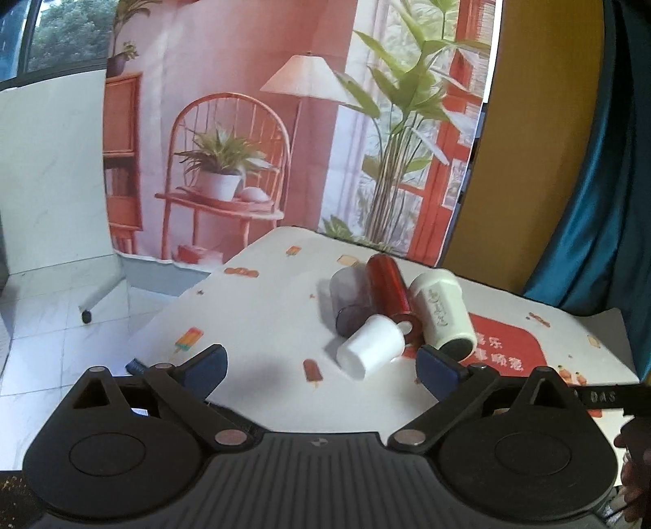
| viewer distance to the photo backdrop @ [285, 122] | 762 millimeters. |
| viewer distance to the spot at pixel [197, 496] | 40 millimeters. |
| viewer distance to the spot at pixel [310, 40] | 631 millimeters. |
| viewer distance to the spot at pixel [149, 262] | 1072 millimeters. |
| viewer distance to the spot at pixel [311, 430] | 292 millimeters. |
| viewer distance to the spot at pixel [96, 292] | 1053 millimeters. |
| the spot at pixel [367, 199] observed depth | 843 millimeters. |
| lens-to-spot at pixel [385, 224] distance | 869 millimeters. |
